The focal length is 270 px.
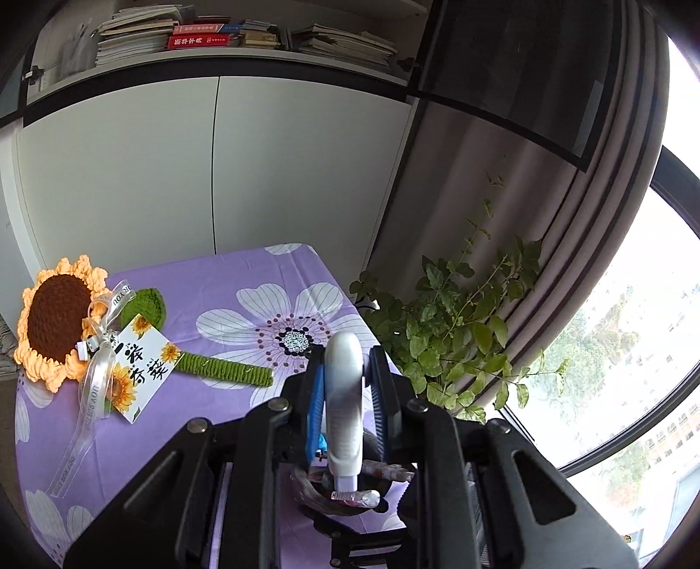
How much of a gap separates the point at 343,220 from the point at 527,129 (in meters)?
0.573

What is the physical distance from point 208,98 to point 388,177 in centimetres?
55.8

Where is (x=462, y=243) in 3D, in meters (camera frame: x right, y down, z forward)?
(0.306, -0.119, 0.690)

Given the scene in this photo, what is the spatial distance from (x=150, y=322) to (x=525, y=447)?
383mm

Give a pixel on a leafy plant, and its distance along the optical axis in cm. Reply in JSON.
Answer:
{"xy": [459, 324], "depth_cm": 54.4}

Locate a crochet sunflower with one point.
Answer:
(61, 319)

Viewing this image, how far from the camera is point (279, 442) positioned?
0.221 ft

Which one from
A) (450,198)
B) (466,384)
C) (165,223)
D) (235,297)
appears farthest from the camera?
(450,198)

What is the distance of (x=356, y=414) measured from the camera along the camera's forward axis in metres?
0.113

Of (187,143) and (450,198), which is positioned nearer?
(187,143)

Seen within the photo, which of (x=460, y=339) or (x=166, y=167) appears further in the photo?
(x=460, y=339)

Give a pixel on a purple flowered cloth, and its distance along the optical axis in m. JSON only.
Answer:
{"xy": [218, 315], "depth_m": 0.336}

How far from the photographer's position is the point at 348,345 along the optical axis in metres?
0.113

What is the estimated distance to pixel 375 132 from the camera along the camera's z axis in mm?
634

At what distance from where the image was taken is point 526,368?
0.493 meters

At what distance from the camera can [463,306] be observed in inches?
20.33

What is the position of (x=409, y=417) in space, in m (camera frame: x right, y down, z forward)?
(0.018, 0.041, 0.076)

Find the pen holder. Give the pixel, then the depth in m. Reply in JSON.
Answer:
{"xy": [306, 486], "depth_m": 0.136}

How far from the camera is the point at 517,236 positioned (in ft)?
1.777

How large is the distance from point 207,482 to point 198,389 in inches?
9.90

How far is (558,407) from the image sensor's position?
2.894ft
